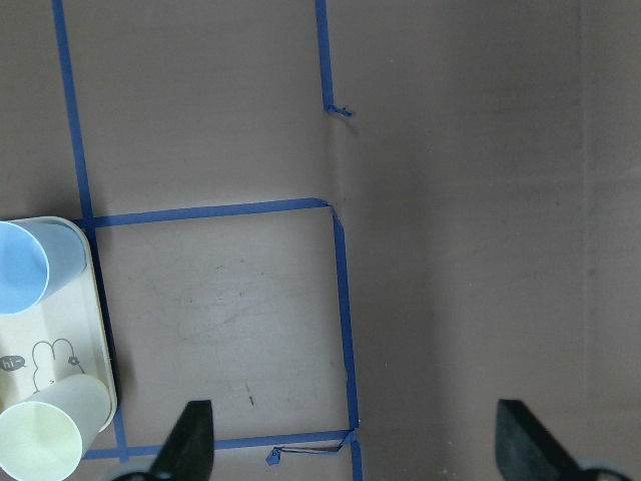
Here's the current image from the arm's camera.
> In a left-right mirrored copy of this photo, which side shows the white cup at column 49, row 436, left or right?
Right
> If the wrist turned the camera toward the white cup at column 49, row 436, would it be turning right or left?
Left
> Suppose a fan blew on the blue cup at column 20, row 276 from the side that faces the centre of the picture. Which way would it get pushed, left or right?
Left
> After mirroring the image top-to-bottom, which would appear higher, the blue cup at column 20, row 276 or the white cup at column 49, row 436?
The white cup
